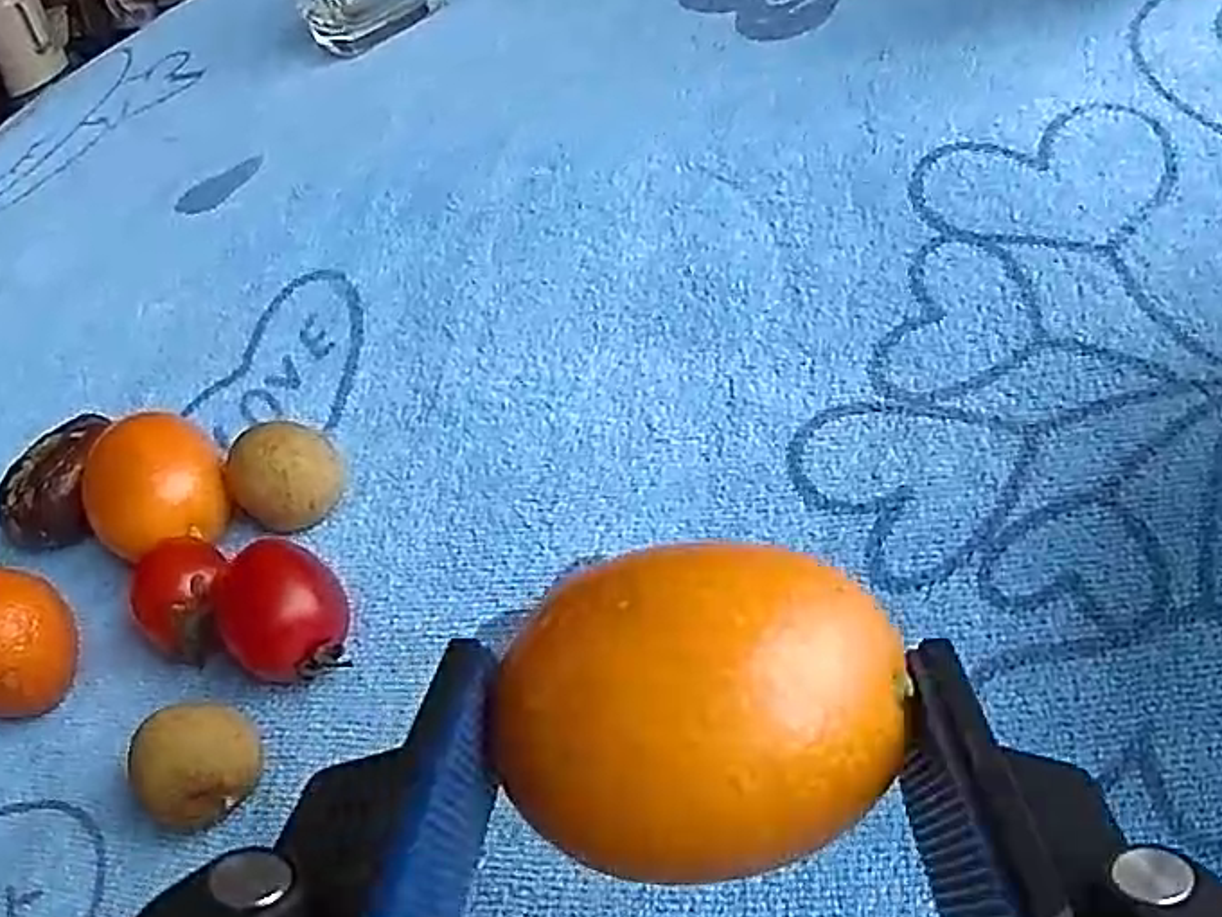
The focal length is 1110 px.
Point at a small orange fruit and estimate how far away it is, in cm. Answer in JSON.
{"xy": [698, 711], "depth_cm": 10.0}
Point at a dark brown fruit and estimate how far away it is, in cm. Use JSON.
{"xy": [38, 500], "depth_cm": 24.8}
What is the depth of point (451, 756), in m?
0.096
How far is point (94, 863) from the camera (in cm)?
19.2
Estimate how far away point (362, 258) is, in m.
0.321
